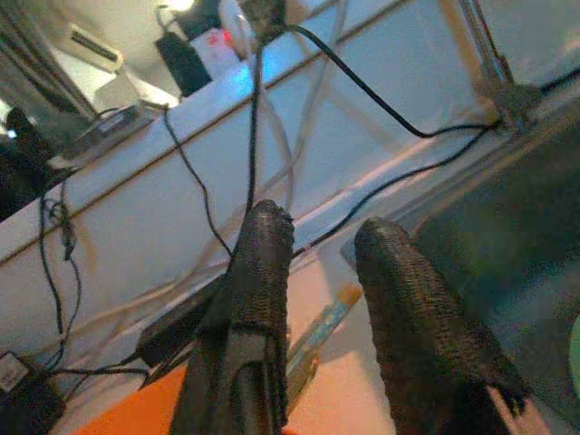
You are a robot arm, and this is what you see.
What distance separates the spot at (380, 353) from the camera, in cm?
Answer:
7.5cm
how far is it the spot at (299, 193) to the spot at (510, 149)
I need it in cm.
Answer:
23.6cm
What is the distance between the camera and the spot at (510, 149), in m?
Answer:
0.389m
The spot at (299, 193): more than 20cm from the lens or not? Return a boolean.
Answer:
true
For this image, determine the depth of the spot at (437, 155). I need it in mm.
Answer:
443mm
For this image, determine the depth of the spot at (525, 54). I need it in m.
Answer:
0.443m
